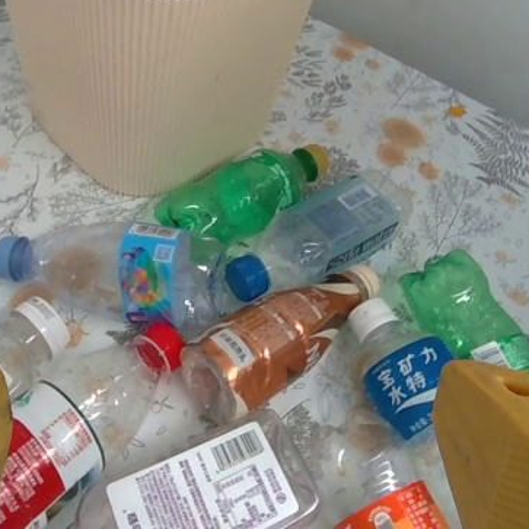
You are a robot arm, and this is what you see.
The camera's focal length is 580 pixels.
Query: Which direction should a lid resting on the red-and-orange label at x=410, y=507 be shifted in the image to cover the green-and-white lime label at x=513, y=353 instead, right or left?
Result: right
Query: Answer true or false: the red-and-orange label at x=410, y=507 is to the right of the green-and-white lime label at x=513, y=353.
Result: false
